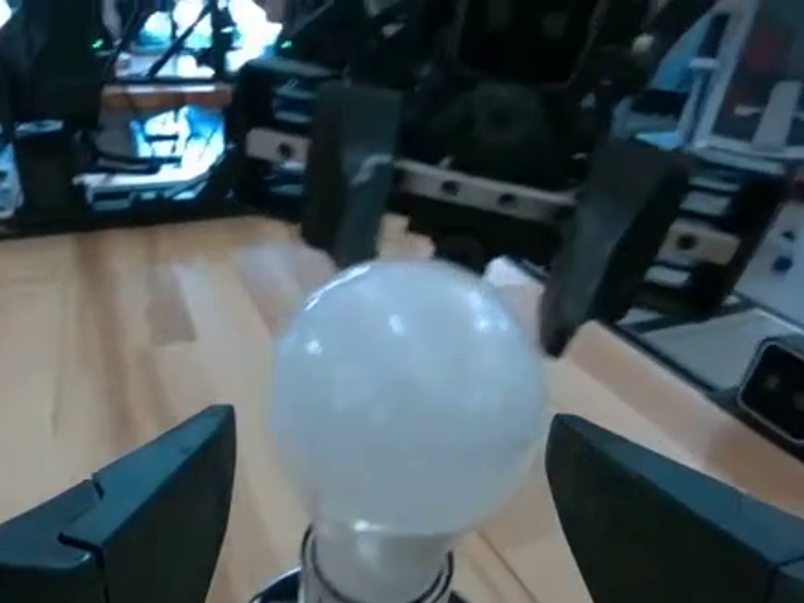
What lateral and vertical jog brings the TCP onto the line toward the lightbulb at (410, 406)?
Right: 1 millimetre, up: 15 millimetres
